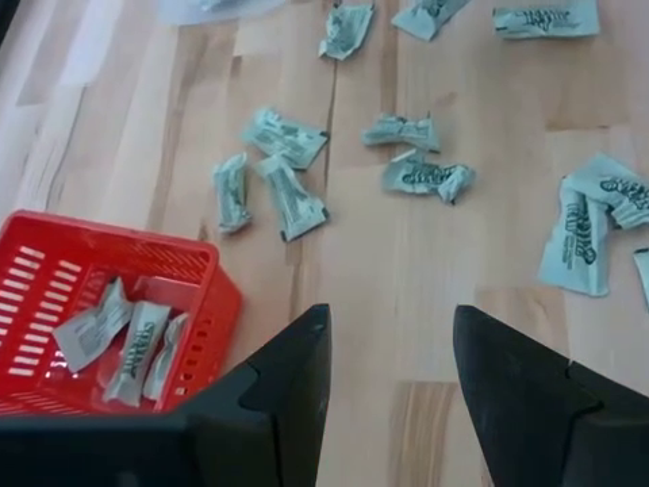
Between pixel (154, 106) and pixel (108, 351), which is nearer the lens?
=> Pixel (108, 351).
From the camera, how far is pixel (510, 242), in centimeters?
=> 22.8 centimetres.
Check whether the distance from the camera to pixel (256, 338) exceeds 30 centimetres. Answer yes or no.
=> No.
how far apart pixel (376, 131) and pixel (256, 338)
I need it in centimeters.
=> 14.2 centimetres.
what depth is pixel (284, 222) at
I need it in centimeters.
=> 27.2 centimetres.
